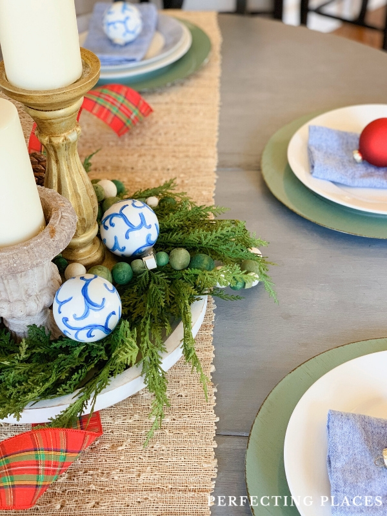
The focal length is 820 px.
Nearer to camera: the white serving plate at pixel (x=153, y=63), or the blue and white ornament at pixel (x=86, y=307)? The blue and white ornament
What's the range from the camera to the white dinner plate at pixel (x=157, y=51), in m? 1.61 m
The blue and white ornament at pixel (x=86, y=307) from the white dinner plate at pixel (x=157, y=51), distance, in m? 0.78 m
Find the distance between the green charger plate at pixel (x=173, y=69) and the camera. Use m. 1.59 m
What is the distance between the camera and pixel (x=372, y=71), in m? 1.60 m
